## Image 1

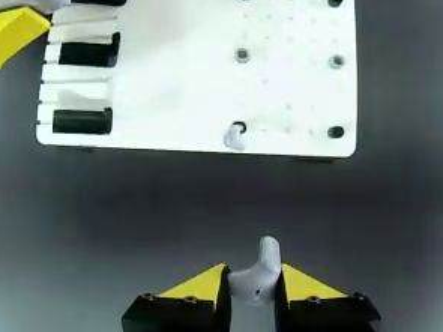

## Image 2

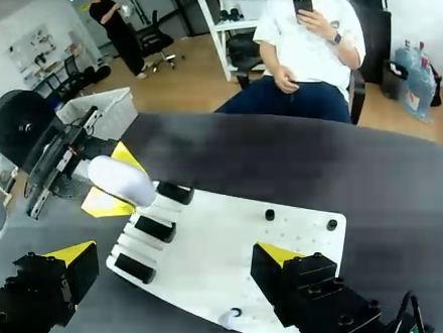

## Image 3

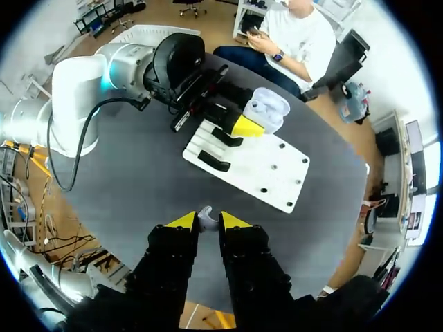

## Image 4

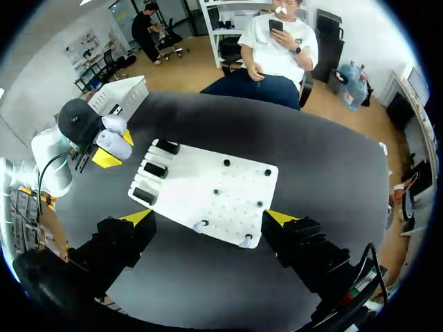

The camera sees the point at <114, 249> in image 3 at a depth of 0.267 m.
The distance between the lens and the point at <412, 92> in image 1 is 0.252 m.
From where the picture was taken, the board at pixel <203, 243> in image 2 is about 0.254 m away.
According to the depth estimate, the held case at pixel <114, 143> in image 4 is 0.134 m from the camera.
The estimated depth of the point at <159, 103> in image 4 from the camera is 0.433 m.
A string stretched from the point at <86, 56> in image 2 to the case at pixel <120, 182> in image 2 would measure 4.935 m.
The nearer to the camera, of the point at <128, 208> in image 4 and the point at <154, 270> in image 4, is the point at <154, 270> in image 4.
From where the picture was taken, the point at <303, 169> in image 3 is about 0.334 m away.
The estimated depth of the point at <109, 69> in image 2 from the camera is 3.391 m.
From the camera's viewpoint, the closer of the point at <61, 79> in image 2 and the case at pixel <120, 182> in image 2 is the case at pixel <120, 182> in image 2.
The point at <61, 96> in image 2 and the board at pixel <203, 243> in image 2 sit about 3.630 m from each other.
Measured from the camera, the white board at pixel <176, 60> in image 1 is 0.261 m away.
